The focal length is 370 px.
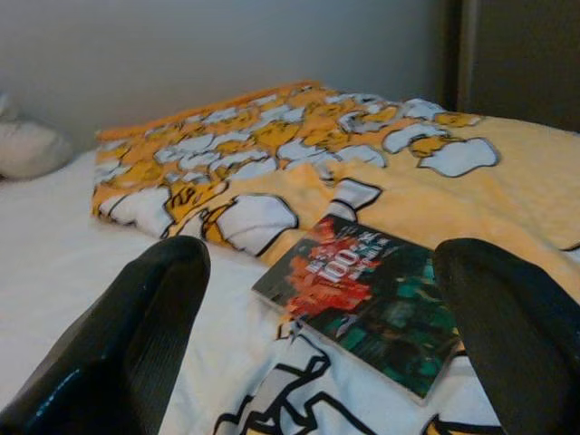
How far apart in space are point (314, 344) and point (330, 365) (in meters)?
0.024

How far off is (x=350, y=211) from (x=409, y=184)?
0.257 ft

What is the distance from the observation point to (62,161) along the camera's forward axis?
1.014 metres

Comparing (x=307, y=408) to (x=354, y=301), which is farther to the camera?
(x=354, y=301)

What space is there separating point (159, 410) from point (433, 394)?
0.821ft

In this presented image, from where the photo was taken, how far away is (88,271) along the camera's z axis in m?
0.534

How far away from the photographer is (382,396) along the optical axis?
0.904 ft

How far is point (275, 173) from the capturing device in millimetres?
612

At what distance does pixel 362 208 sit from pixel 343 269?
0.094m

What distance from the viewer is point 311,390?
0.936 feet

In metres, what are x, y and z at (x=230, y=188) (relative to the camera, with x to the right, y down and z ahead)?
(-0.104, -0.047, 0.595)

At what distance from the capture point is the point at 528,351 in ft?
0.216

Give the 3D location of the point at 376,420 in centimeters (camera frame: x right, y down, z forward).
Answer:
(5.9, 14.5, 26.3)

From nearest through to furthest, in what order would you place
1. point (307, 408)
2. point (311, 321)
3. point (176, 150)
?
point (307, 408)
point (311, 321)
point (176, 150)

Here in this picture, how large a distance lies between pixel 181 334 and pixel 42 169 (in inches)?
43.96

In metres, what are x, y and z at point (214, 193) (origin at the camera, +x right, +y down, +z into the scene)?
(-0.130, -0.040, 0.597)

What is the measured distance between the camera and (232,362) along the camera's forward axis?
0.340 metres

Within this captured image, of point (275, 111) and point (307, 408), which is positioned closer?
point (307, 408)

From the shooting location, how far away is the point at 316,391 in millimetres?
284

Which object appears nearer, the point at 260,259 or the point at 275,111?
the point at 260,259

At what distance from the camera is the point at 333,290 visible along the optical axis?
0.362 metres

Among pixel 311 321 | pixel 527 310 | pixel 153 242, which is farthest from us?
pixel 153 242

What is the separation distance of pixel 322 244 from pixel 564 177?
13.43 inches
